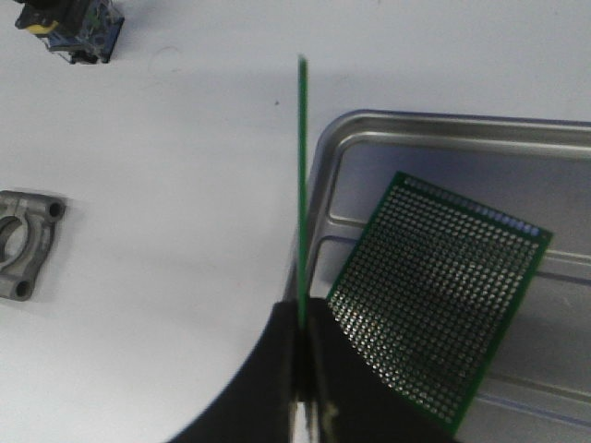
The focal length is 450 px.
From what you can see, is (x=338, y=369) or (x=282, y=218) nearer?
(x=338, y=369)

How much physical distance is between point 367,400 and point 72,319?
7.30 inches

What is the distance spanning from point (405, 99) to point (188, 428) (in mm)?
170

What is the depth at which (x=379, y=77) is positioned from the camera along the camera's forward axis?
208 millimetres

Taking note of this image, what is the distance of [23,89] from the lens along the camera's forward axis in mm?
283

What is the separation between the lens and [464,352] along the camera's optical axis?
0.521ft

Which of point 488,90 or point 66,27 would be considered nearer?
point 488,90

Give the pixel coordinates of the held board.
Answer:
[303, 184]

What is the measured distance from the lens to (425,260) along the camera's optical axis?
17.3 centimetres

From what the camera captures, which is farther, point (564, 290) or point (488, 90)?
point (488, 90)

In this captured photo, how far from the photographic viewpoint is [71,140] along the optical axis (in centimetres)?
25.5

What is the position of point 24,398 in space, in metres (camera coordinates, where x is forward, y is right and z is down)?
(0.209, -0.122, 0.085)

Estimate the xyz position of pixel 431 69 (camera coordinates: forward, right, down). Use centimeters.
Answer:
(20.1, 6.1, -6.2)

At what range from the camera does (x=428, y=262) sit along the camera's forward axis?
173mm

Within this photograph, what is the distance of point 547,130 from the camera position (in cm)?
17.0

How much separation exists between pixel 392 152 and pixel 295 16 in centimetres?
9.7

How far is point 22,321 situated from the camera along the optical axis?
224 millimetres

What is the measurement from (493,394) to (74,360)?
0.175 m
